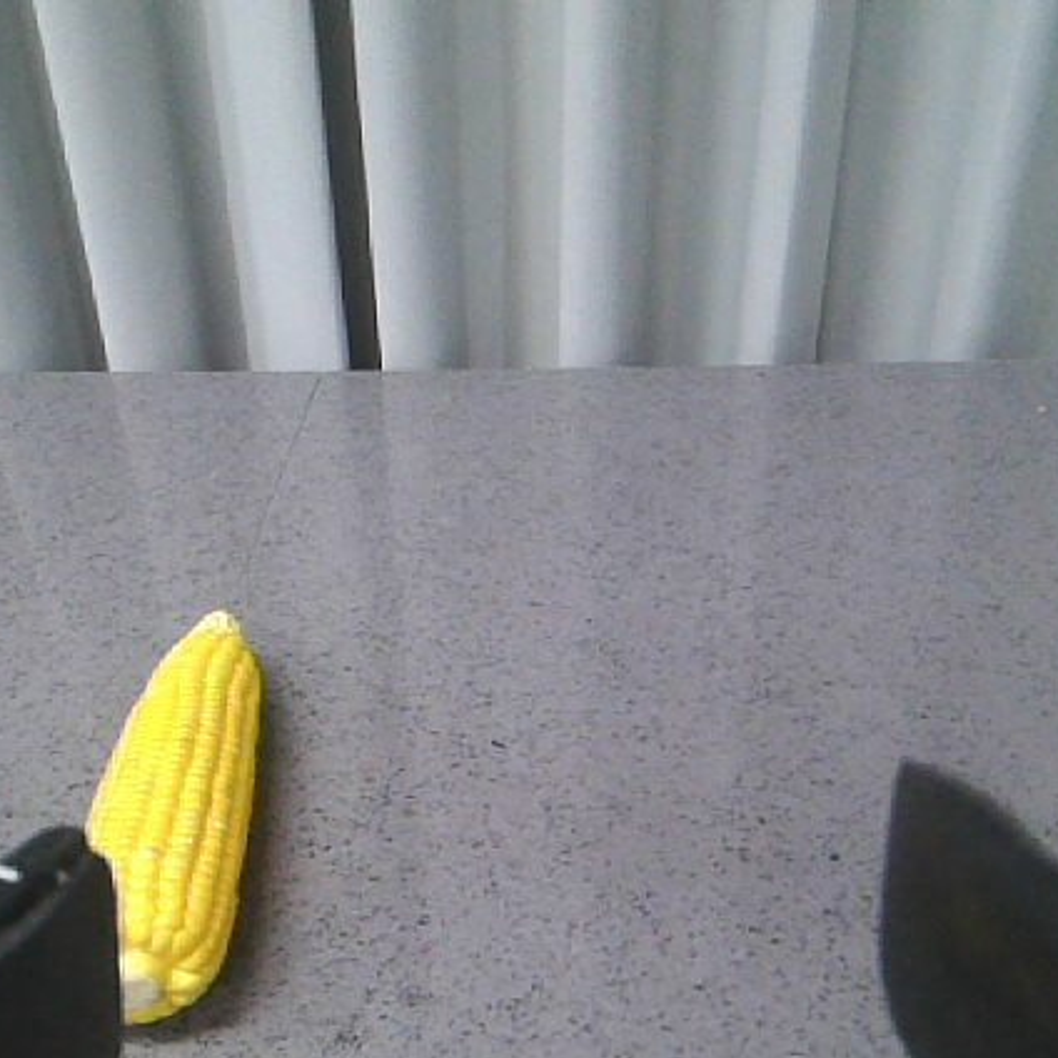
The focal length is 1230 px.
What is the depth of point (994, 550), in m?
0.57
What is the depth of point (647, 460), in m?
0.66
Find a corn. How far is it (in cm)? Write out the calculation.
Pixel: (173, 804)
Endpoints: (92, 805), (245, 826)
Size in the image = √((245 - 92)² + (826 - 805)²) = 154 px
Real size ≈ 4.7 cm
Distance from the camera = focal length × real size / size in the image = 1230 × 4.7 / 154 = 37.5 cm
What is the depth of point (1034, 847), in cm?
10.3
